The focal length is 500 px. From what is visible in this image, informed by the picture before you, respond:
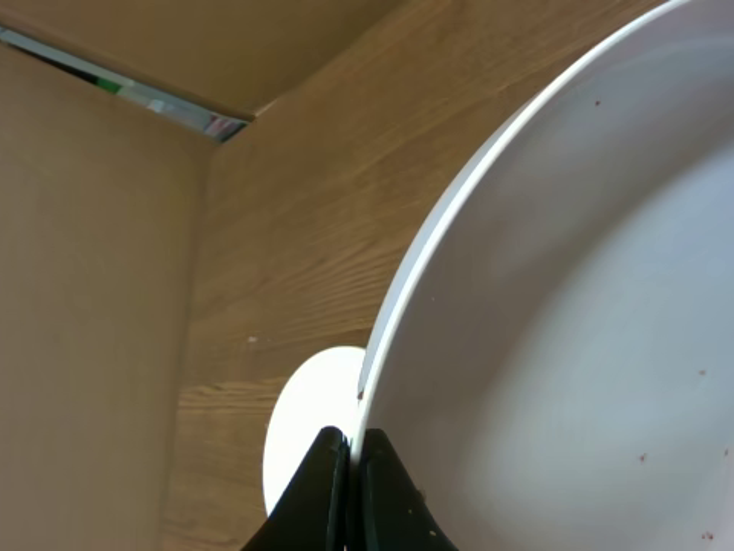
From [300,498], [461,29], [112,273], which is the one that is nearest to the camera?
[300,498]

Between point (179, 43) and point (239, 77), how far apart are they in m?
0.08

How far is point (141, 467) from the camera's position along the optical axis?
0.65 meters

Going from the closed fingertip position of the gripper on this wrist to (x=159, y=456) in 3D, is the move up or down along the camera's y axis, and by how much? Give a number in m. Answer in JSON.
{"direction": "down", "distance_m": 0.212}

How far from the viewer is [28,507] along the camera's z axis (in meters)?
0.56

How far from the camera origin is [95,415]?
2.040 feet

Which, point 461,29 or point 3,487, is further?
point 3,487

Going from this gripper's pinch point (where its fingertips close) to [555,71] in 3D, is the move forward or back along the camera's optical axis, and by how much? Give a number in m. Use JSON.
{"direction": "forward", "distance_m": 0.259}

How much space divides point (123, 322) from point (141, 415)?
0.13 m

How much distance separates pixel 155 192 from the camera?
2.366 feet

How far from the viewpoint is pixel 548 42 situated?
14.34 inches

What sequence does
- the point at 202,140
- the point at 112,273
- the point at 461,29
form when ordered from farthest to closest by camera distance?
the point at 202,140, the point at 112,273, the point at 461,29

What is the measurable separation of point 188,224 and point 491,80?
517 millimetres

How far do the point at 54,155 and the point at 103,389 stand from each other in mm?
315

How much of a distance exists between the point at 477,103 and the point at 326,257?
0.21 m

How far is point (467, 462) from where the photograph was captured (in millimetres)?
113

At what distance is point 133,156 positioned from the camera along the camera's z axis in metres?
0.71

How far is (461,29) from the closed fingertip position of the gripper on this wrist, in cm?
43.0

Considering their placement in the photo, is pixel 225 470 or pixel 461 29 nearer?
pixel 461 29

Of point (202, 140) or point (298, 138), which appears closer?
point (298, 138)

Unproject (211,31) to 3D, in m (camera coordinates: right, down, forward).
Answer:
(-0.180, -0.283, 0.568)

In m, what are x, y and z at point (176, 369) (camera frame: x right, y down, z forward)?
(-0.271, 0.134, 0.696)

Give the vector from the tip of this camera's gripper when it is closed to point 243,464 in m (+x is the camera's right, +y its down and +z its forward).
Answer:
(-0.130, 0.171, 0.439)

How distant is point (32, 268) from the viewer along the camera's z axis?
1.976 feet

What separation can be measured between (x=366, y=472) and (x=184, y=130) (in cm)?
79.3

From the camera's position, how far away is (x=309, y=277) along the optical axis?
519 mm

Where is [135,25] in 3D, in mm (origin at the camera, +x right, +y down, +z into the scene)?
(-269, -290, 564)
